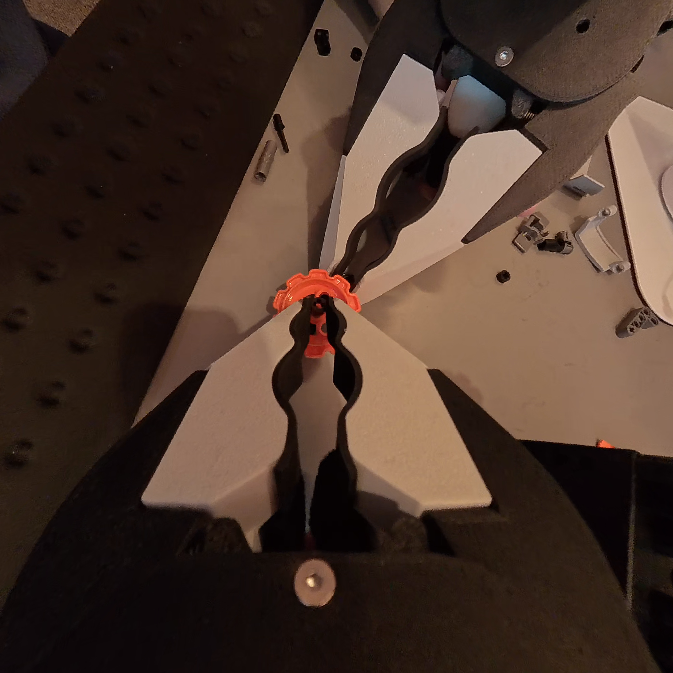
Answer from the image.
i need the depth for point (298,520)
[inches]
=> 6.2 in
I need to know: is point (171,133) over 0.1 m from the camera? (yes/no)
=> yes
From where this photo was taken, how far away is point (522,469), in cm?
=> 7.1 cm
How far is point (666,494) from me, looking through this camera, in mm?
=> 98 mm
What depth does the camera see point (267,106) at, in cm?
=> 20.0 cm
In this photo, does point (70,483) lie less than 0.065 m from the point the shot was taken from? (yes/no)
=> no
